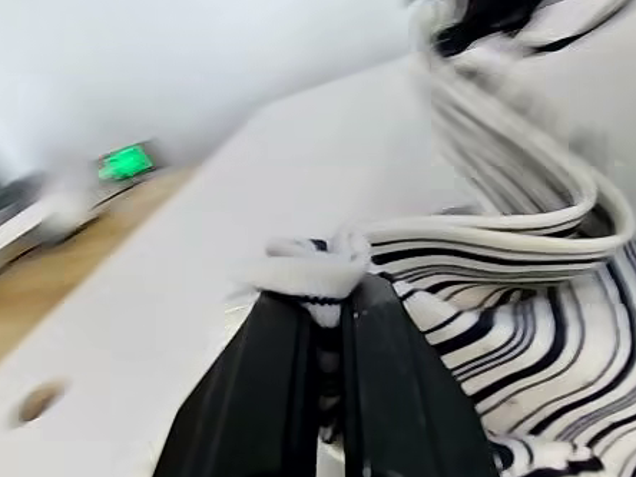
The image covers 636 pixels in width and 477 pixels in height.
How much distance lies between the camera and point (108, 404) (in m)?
0.325

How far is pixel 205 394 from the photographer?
0.203 ft

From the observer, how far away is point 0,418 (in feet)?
1.201

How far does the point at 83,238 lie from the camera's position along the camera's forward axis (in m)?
0.727

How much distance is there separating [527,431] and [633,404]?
4.2 centimetres

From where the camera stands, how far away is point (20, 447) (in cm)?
32.5

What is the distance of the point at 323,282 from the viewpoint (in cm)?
7.8

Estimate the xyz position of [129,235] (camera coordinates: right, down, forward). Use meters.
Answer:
(-0.275, -0.003, 0.655)

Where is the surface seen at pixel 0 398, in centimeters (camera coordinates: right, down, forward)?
(-28.0, 14.2, 39.4)

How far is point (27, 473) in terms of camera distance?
0.975 feet

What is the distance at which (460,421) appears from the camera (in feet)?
0.185

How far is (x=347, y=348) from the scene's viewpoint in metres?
0.066

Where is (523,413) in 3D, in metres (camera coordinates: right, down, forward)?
(0.081, 0.069, 0.164)
